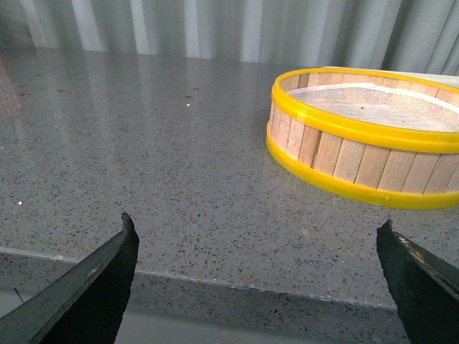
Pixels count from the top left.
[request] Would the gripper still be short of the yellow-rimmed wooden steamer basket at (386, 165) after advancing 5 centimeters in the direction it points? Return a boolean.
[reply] True
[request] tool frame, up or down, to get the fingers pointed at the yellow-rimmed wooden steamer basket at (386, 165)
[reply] Down.
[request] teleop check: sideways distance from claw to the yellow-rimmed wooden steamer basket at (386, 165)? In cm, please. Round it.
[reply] Right: 11 centimeters.
